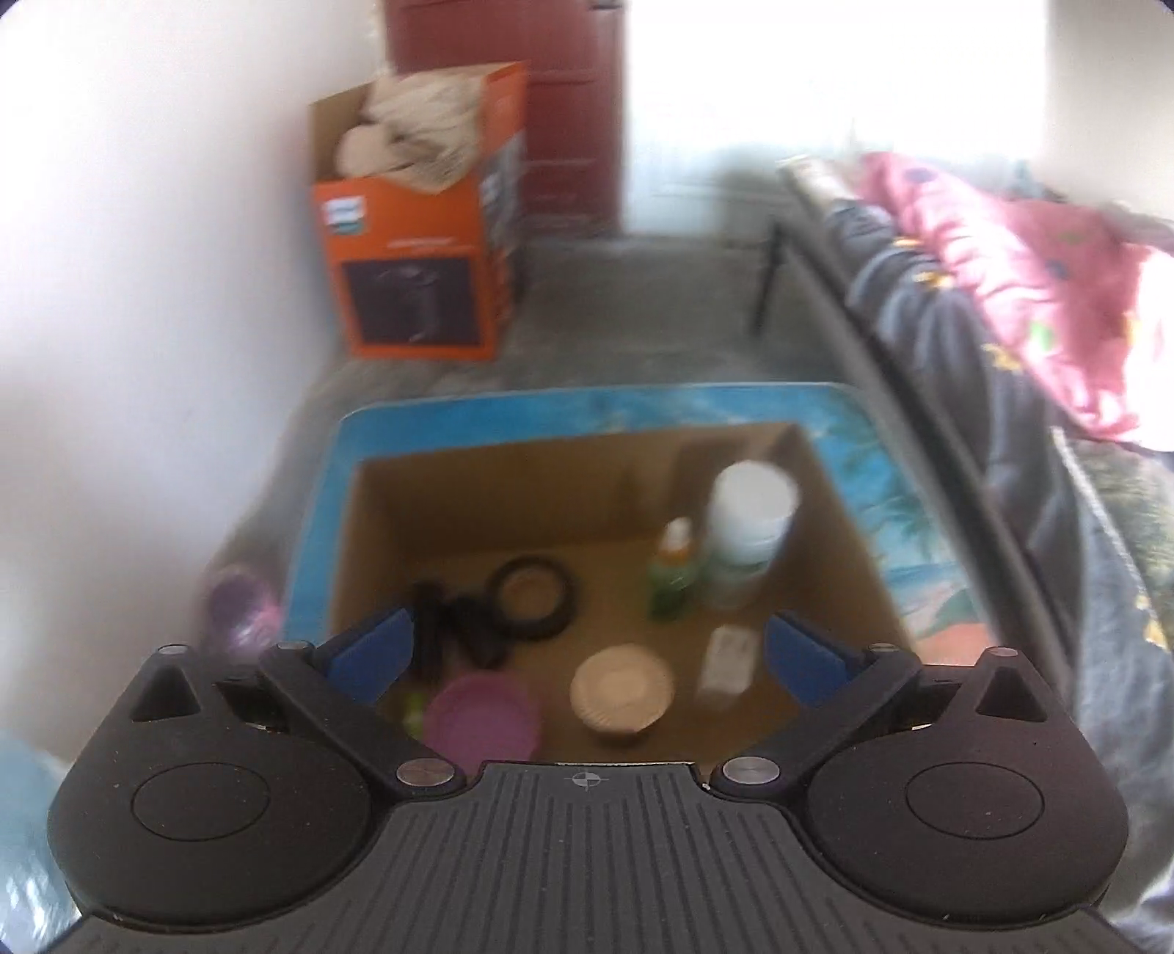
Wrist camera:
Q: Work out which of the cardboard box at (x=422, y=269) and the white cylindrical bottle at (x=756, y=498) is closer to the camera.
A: The white cylindrical bottle
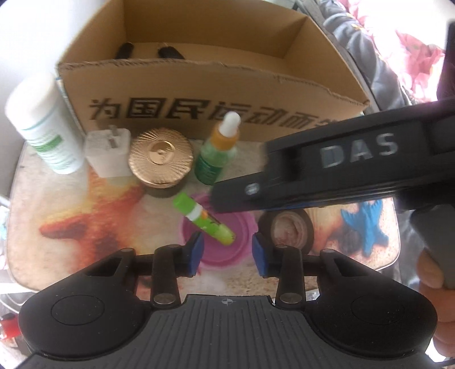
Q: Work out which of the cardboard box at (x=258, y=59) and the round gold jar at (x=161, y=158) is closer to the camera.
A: The round gold jar
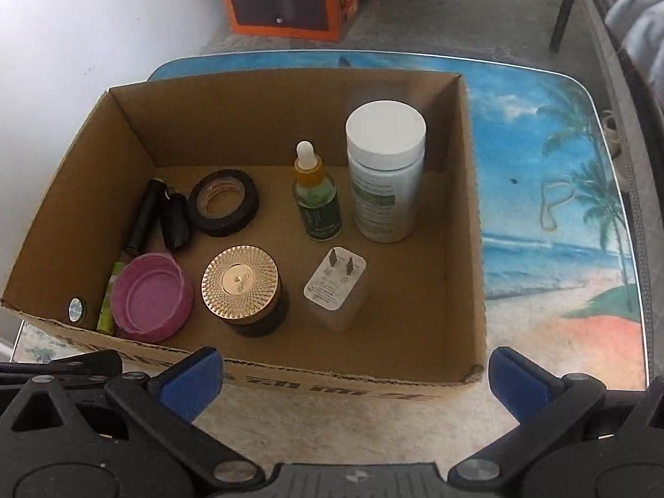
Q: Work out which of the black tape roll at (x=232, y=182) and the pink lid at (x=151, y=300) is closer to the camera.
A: The pink lid
